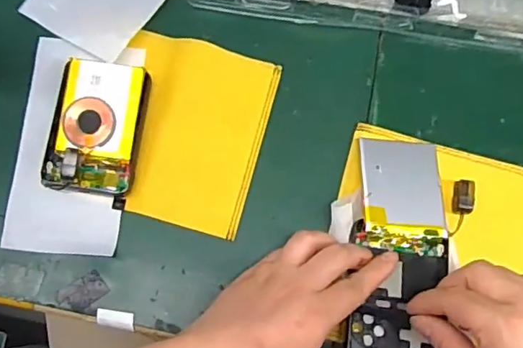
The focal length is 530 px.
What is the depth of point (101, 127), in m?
0.409
